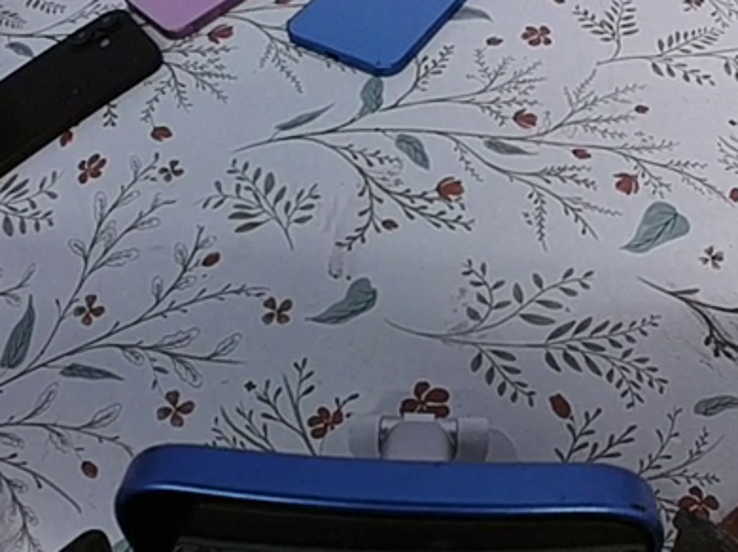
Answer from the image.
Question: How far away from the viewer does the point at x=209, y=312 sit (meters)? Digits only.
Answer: 0.251

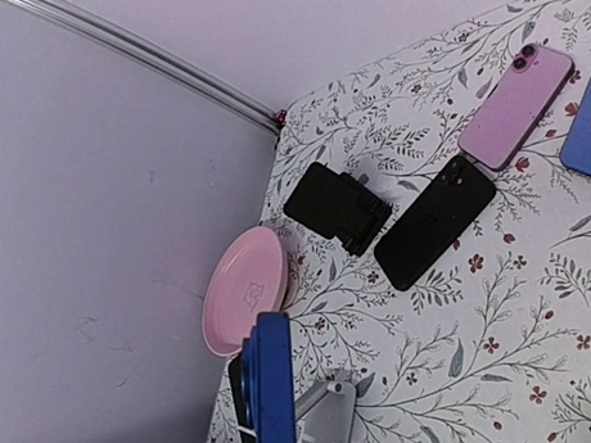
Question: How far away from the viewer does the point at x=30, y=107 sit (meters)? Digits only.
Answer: 0.569

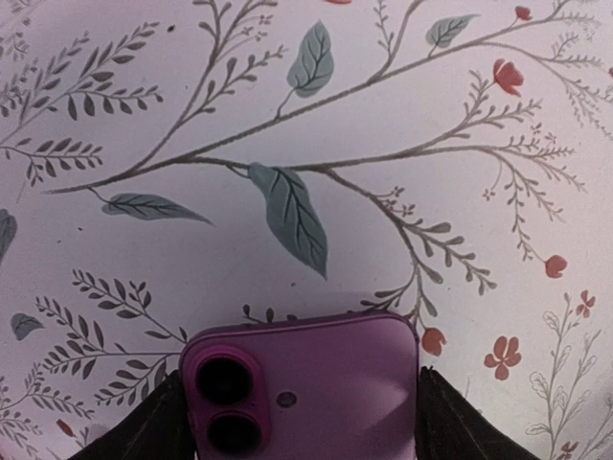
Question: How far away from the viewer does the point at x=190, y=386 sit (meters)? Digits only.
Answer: 0.083

